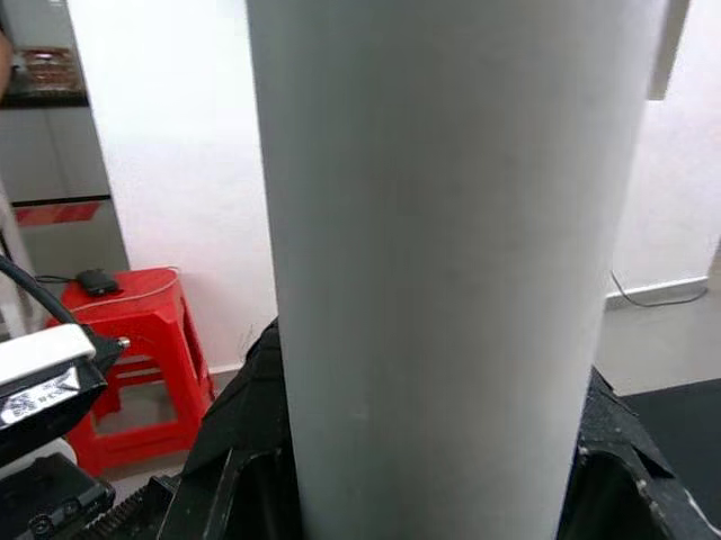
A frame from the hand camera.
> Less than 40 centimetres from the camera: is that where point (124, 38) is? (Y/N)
N.
